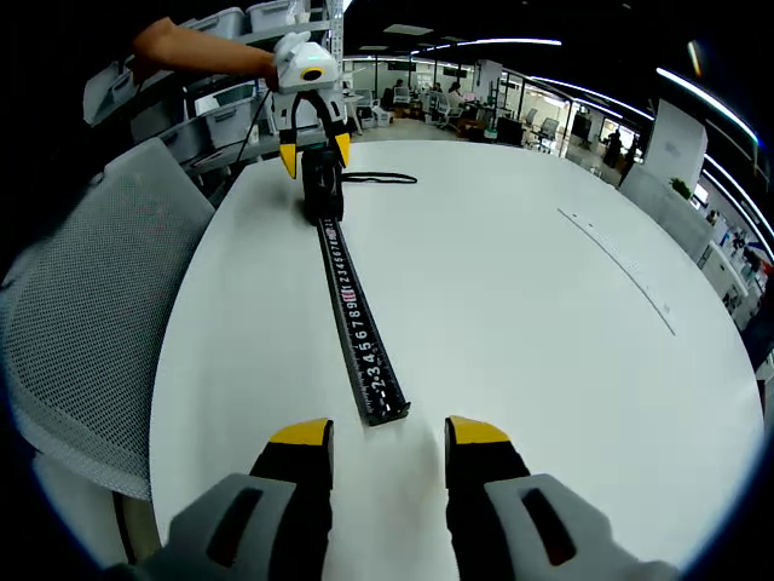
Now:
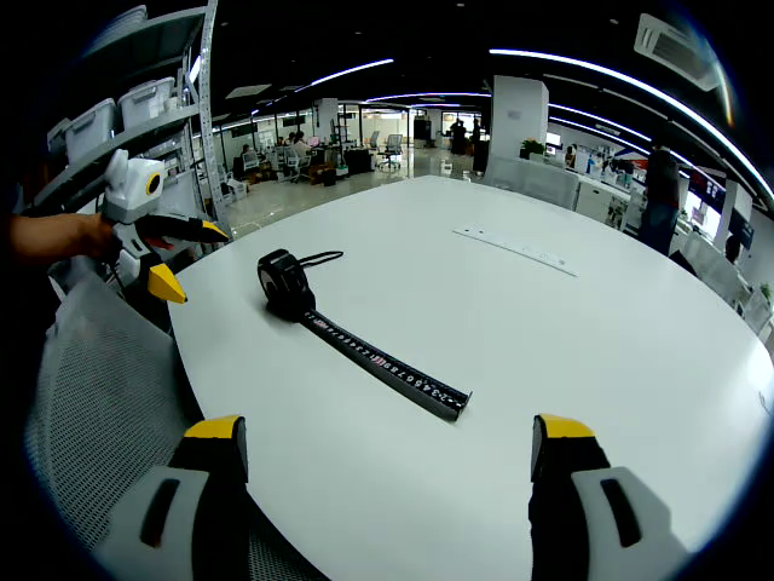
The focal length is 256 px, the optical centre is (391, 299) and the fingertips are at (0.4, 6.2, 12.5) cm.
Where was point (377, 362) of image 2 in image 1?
[346, 296]
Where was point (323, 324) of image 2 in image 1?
[332, 235]
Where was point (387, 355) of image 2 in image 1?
[363, 296]
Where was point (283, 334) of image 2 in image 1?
[296, 233]
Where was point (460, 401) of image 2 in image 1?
[392, 407]
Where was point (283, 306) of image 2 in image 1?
[310, 205]
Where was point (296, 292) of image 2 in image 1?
[327, 193]
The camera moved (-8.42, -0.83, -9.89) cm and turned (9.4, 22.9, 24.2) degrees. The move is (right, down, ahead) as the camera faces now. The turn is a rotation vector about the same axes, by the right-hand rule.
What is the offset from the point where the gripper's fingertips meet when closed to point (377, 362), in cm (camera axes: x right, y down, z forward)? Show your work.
Match in image 1: (346, 296)
Lens distortion: small
With the camera's turn undone = (346, 296) rotated by (-9.4, -22.9, -24.2) degrees = (240, 387)
Disparity in x = 240 - 377 = -137 px
Pixels from centre = 240 - 391 = -151 px
Depth = (focal length · move right - pixels from centre · move ahead) / disparity = (256 · (-8.42) - (-151) · (-9.89)) / (-137) = (-2155.52 - 1493.39) / (-137) = -3648.91 / (-137) = 26.6 cm
Right of the camera = (x - centre x) · depth / focal length = (377 - 391) · 26.6 / 256 = -1.5 cm
Down from the camera = (y - centre y) · depth / focal length = (362 - 299) · 26.6 / 256 = 6.5 cm
From the fingertips = (right, down, depth) - fingertips = (-1.5, 6.5, 26.6) - (0.4, 6.2, 12.5) = (-1.9, 0.3, 14.1) cm
If I closed now, would that point be between the fingertips? no
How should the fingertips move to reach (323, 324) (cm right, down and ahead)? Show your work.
Match in image 1: (332, 235)
Lens distortion: small
With the camera's turn undone = (332, 235) rotated by (-9.4, -22.9, -24.2) degrees = (194, 328)
Disparity in x = 194 - 323 = -129 px
Pixels from centre = 194 - 391 = -197 px
Depth = (focal length · move right - pixels from centre · move ahead) / disparity = (256 · (-8.42) - (-197) · (-9.89)) / (-129) = (-2155.52 - 1948.33) / (-129) = -4103.85 / (-129) = 31.8 cm
Right of the camera ≈ -8.7 cm
Down from the camera ≈ 3.2 cm
From the fingertips = (right, down, depth) - fingertips = (-8.7, 3.2, 31.8) - (0.4, 6.2, 12.5) = (-9.1, -3.0, 19.3) cm
If I closed now, would that point be between the fingertips? no
